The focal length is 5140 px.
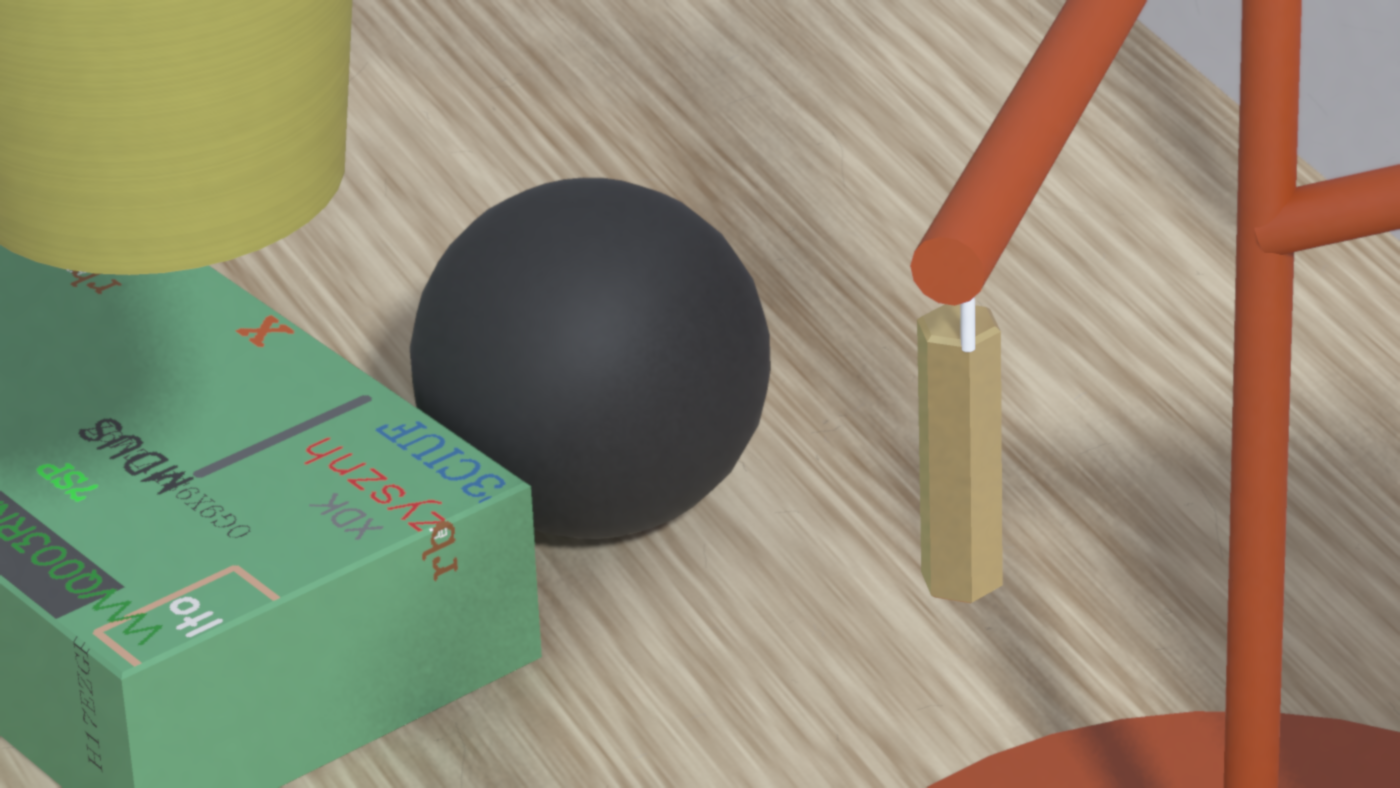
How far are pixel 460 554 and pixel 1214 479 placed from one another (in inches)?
6.07

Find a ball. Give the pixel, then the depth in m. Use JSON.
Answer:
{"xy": [595, 352], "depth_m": 0.917}

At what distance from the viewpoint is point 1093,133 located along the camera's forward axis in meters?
1.08

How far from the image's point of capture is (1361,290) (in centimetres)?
102.3

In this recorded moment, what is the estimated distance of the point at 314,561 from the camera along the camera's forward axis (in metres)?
0.89

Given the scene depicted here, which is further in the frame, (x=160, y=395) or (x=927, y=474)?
(x=160, y=395)

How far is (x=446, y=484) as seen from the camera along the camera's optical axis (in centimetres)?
90.7

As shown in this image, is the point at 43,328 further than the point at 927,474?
Yes

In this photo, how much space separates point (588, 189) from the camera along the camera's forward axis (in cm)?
93.7

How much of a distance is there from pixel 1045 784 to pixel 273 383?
16.7 cm

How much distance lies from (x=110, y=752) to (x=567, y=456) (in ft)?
0.33

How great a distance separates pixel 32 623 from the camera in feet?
2.90

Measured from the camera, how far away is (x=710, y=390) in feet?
3.04

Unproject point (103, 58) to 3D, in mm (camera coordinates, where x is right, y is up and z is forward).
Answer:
(-83, 46, 711)

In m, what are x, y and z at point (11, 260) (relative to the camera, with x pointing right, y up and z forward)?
(-0.131, 0.025, 0.977)

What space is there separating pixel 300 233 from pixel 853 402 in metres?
0.13

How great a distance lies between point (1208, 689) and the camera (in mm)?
913

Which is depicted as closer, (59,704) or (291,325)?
(59,704)
